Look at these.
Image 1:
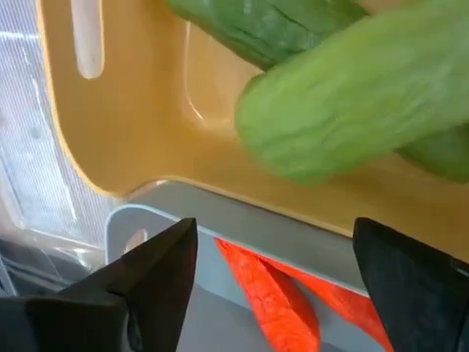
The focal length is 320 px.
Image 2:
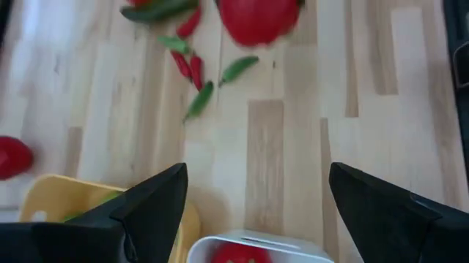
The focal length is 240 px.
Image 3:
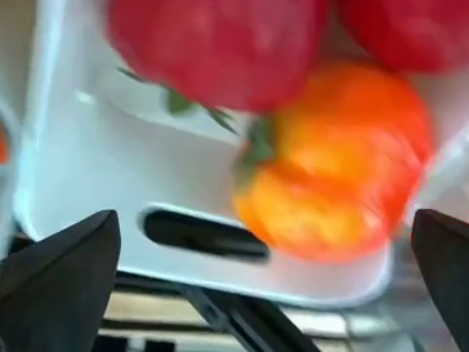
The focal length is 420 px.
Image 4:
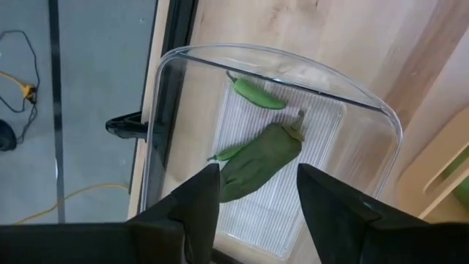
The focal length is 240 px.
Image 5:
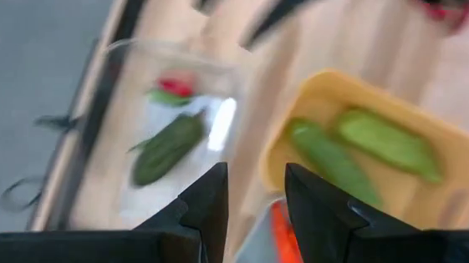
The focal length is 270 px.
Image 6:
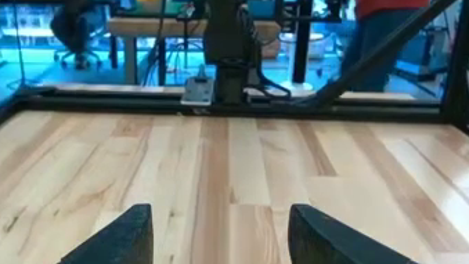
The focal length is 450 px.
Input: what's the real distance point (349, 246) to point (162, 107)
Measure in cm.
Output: 69.7
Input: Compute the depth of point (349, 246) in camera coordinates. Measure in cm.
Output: 8.3
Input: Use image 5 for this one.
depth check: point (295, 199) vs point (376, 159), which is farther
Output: point (376, 159)
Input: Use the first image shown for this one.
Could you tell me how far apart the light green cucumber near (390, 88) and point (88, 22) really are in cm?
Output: 12.5
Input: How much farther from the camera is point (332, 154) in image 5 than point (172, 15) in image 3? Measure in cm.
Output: 20.7
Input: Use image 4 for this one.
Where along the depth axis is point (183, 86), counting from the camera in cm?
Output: 27.0
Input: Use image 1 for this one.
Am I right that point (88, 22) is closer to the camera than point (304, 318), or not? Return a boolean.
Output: true
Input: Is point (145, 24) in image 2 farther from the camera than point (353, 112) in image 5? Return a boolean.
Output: true
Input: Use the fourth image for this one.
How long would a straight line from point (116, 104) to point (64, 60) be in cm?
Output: 44.4
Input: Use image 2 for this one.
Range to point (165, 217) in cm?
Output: 8.3
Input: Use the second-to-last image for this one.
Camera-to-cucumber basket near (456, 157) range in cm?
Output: 29.7
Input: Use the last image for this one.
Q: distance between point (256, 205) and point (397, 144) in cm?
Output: 29.2
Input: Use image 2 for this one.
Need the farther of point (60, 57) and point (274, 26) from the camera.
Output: point (60, 57)
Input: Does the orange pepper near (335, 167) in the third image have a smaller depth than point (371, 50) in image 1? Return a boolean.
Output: false
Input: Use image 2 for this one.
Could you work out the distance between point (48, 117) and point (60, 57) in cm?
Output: 11.0
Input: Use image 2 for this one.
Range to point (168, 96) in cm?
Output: 34.9
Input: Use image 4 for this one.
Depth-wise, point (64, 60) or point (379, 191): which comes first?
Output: point (379, 191)
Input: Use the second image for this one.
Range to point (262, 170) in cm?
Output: 29.6
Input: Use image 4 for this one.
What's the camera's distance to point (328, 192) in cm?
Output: 7.6
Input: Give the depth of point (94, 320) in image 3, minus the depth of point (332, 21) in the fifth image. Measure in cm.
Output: -27.6
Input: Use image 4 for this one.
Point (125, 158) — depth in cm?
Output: 151.9
